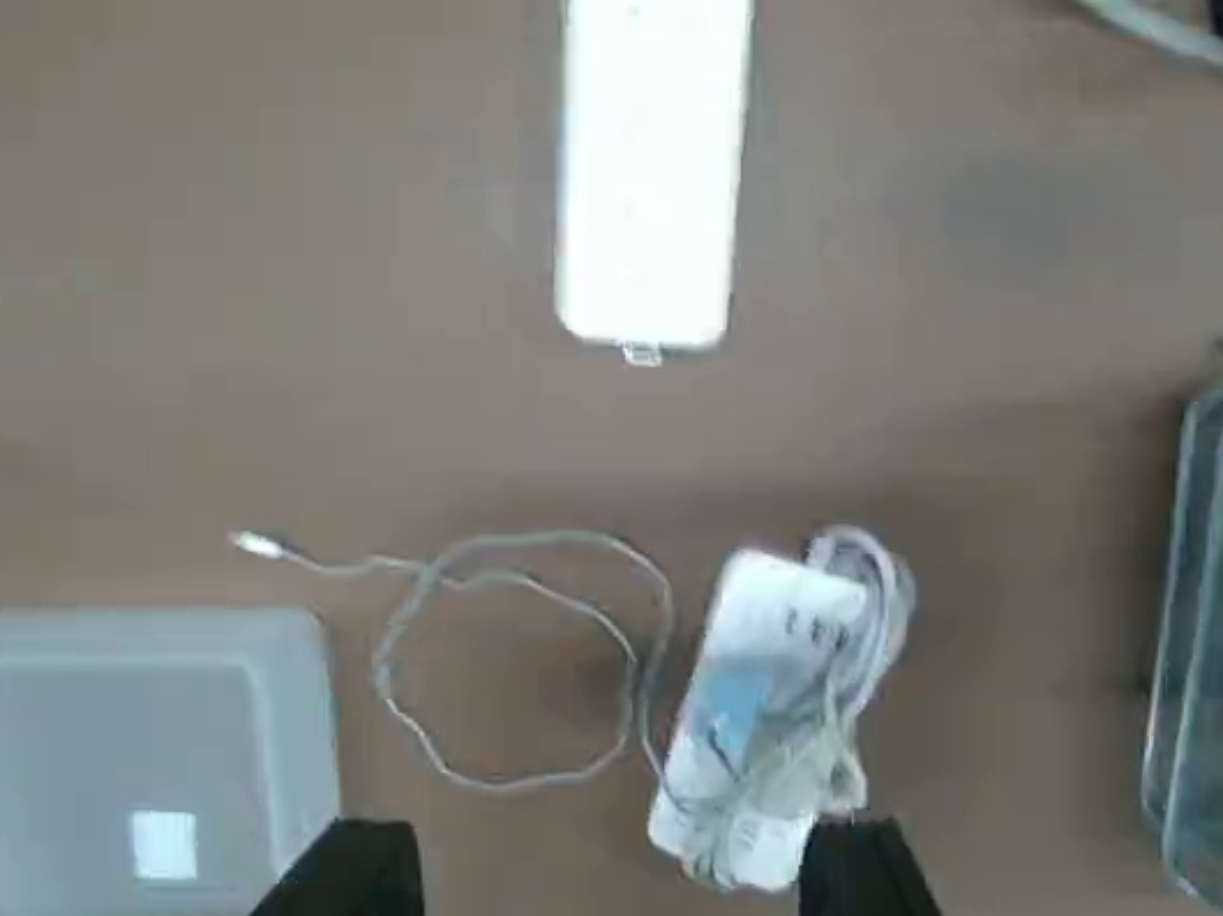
Q1. Can I get the width of the short white strip at [725, 817]? Reply in plain English.
A1. Approximately 90 millimeters.

Q2. Please tell me how long the short white strip at [725, 817] is. Reply in plain English.
A2. Best guess, 214 millimeters.

